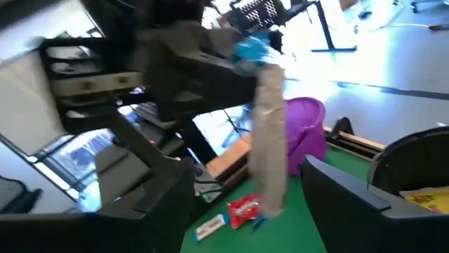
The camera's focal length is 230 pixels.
* **fingertips → the purple bucket at (304, 133):** 35 cm
